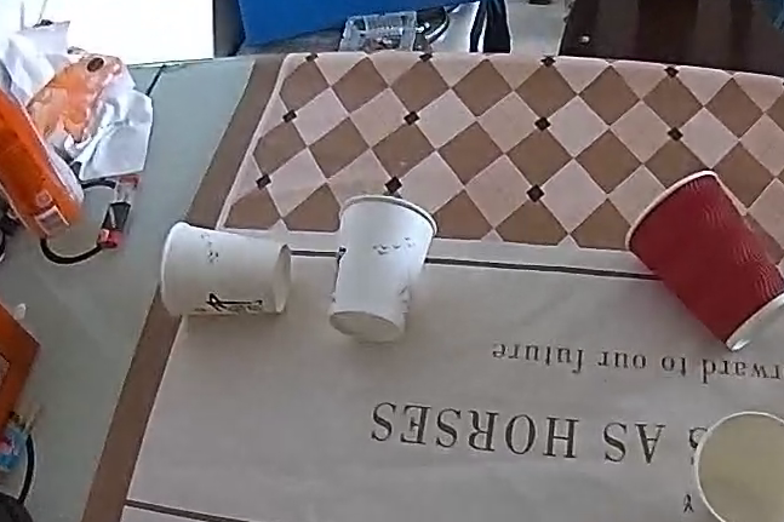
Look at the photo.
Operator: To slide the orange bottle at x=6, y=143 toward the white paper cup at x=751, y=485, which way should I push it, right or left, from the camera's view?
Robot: right
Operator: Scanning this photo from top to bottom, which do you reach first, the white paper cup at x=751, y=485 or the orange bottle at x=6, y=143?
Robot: the orange bottle
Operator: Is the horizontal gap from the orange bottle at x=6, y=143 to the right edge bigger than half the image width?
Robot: yes
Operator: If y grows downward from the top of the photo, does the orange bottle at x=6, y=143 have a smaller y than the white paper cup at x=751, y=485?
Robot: yes
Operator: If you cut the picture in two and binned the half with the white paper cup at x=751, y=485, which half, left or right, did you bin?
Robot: right
